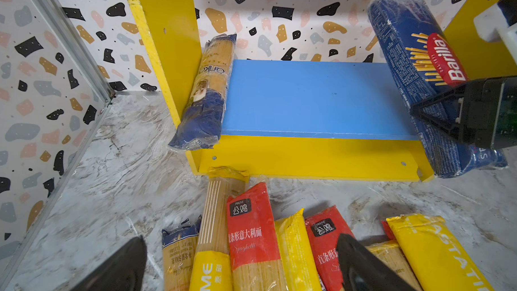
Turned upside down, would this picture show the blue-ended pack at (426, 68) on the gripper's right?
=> no
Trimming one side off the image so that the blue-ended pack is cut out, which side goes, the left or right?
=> right
